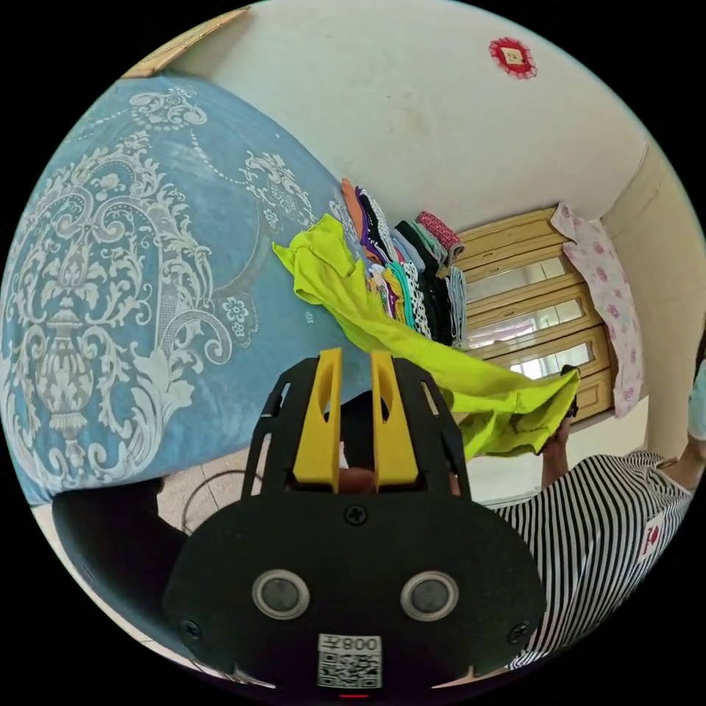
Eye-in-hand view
The camera sees the spot at (462,203) at a depth of 1.297 metres.
From the spot at (198,392) to the spot at (465,518) it is 0.278 metres.
The spot at (462,203) and the spot at (217,311) are 1.960 metres apart.
The segment joining the spot at (515,308) and the spot at (537,318) has a length of 0.256 metres.
Looking at the spot at (515,308) and the spot at (465,518), the one further back is the spot at (515,308).
